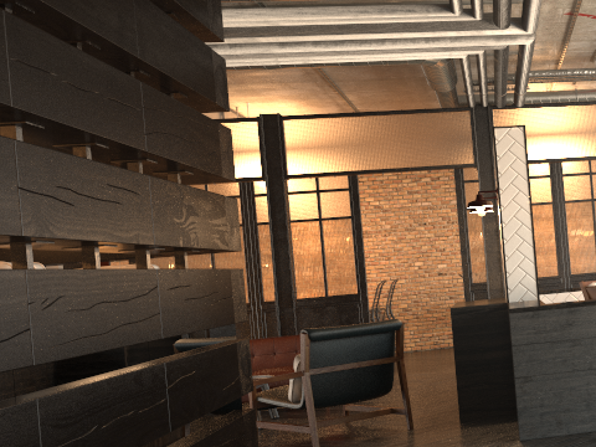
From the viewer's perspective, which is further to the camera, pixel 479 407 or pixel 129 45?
pixel 479 407

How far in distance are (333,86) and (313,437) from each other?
5055 millimetres

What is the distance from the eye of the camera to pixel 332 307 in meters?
11.9

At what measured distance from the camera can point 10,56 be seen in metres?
3.74

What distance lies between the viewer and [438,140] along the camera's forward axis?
35.4ft

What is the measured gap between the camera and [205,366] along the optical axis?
544cm

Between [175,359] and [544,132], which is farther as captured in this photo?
[544,132]

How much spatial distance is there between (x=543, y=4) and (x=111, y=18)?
429 cm

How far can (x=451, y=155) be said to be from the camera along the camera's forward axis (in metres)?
10.8

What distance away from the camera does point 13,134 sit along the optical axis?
4056 millimetres

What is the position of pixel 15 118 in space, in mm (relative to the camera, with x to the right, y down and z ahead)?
(-811, -327, 3939)

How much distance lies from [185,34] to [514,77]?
199 inches

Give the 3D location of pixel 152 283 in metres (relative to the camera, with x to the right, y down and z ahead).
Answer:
(-0.54, 0.25, 4.80)

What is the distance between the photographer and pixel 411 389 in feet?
33.9

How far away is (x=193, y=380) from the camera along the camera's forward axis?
5.22 metres

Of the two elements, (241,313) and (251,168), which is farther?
(251,168)

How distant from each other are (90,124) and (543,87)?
8.28 metres

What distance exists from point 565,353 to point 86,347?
321cm

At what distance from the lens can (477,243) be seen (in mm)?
11709

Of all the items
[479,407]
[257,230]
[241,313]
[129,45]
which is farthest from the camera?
[257,230]

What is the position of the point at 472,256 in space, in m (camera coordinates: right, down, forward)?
(1.77, 0.35, 11.71)

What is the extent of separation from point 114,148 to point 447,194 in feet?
36.2

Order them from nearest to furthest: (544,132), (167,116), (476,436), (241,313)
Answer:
(167,116) < (241,313) < (476,436) < (544,132)
